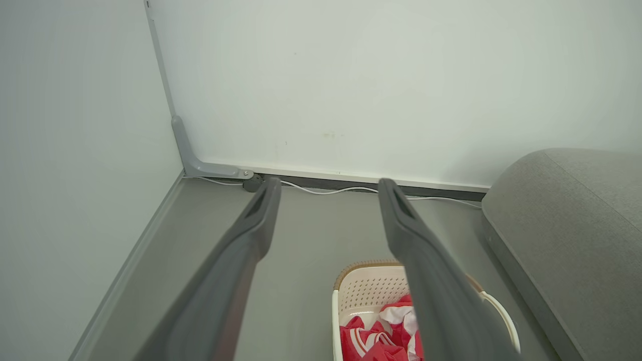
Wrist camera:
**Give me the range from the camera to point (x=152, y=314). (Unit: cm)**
43.0 cm

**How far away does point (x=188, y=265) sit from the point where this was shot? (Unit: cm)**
50.7 cm

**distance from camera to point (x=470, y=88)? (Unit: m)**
0.568 m

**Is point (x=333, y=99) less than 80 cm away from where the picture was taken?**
yes

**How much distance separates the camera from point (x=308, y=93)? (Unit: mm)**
566 mm

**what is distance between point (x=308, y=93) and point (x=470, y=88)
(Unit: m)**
0.380 m

